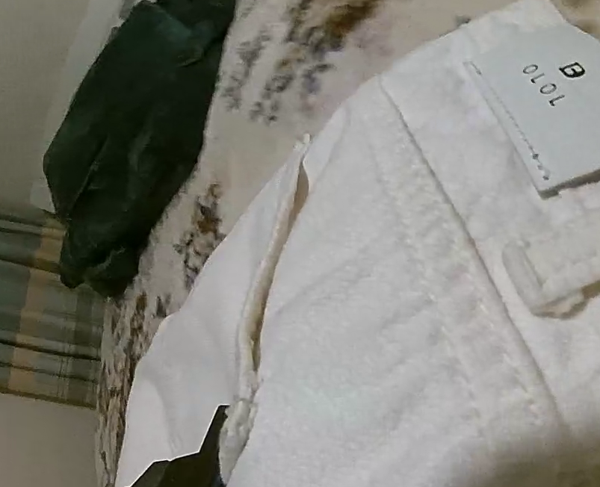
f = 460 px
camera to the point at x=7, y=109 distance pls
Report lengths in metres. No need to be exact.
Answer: Approx. 1.53 m
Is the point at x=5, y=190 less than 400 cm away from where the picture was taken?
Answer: Yes
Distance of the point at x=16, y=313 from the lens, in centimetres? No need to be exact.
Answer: Approx. 159 cm
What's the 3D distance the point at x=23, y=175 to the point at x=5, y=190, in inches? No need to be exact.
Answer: Approx. 5 in
